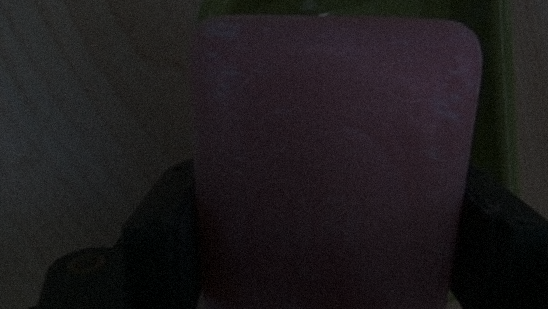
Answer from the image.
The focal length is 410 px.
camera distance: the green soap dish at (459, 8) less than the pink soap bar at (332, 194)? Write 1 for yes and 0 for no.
0
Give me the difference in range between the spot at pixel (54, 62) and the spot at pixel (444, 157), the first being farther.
7.5 centimetres
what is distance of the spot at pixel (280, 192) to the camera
7.5 centimetres
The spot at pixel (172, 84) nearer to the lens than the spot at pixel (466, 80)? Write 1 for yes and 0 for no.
0
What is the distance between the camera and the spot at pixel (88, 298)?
6.1 centimetres
